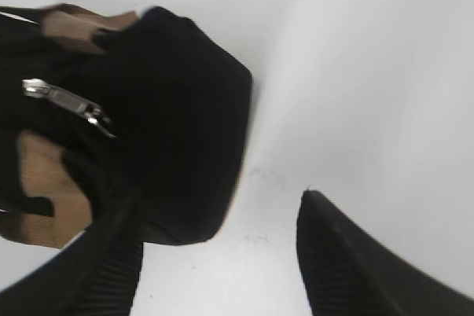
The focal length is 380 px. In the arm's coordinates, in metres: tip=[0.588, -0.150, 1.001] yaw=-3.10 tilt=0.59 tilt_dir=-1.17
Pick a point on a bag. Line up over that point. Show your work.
Bag: at (183, 136)
Going straight down, the gripper lands at: (273, 204)
Error right in the image ≈ -0.048 m
Error up in the image ≈ 0.046 m
Image right, in the arm's axes = (cos(yaw), sin(yaw)) = (cos(-3.10), sin(-3.10)) = (-0.999, -0.042)
Image up, in the arm's axes = (-sin(yaw), cos(yaw)) = (0.042, -0.999)
Move = error right × image right + error up × image up = -0.048 × (-0.999, -0.042) + 0.046 × (0.042, -0.999) = (0.050, -0.044) m
Goal = tip + move = (0.588, -0.150) + (0.050, -0.044) = (0.638, -0.194) m
Distance to move = √(0.050² + (-0.044)²) = 0.067 m
Already lined up (within 0.02 m)? 0.067 ≥ 0.02, so no
